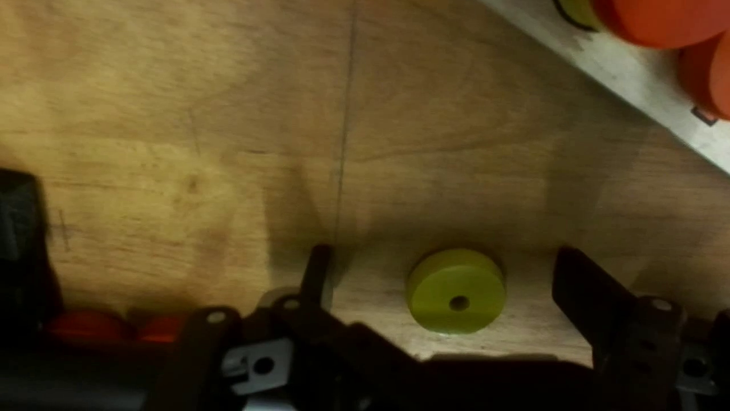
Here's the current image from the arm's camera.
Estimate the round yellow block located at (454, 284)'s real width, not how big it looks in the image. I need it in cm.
4 cm

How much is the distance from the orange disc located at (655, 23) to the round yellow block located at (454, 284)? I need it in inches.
4 in

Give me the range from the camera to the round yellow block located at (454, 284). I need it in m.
0.15 m

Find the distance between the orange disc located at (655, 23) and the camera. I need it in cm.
9 cm

